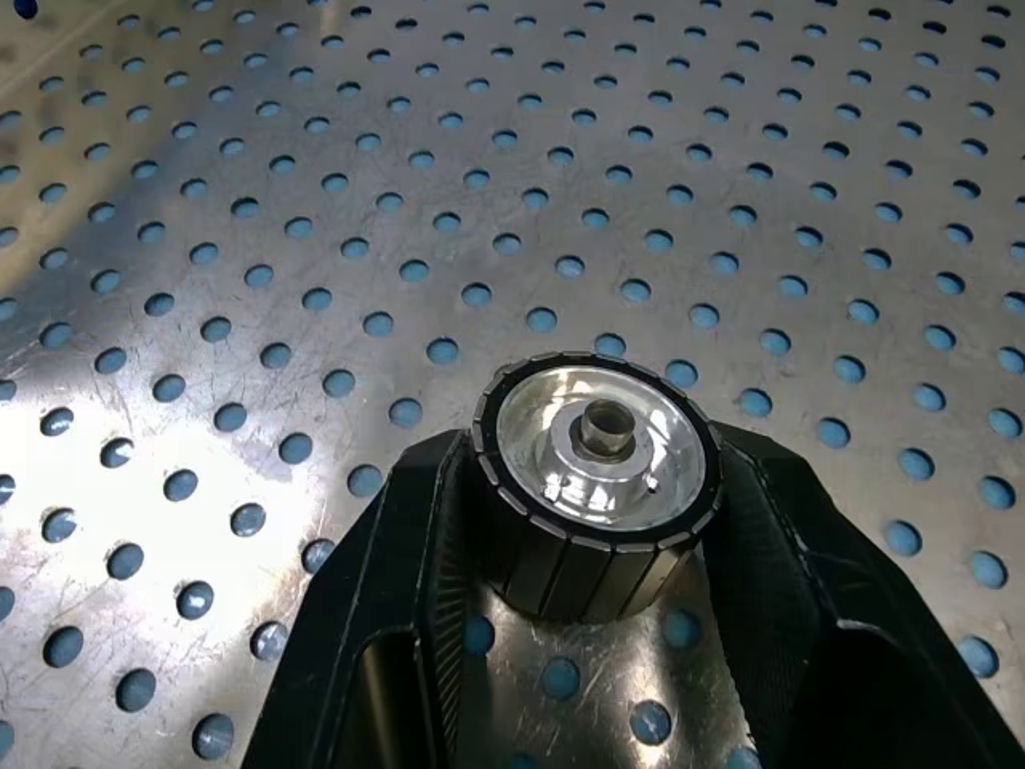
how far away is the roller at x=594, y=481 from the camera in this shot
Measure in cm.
8.5 centimetres
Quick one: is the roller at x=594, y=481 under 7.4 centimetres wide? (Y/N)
Y
